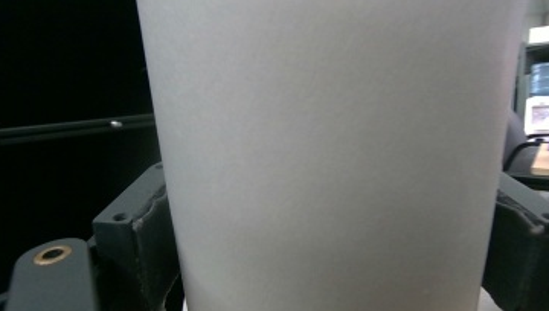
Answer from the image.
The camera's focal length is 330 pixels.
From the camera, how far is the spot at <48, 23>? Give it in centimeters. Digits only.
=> 87.3
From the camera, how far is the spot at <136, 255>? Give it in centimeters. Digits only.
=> 6.7
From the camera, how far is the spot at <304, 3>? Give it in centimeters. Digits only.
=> 4.1
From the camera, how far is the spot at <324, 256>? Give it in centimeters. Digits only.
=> 5.2
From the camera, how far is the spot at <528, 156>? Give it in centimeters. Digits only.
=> 286.2
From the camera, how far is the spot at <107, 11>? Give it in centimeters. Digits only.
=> 97.1
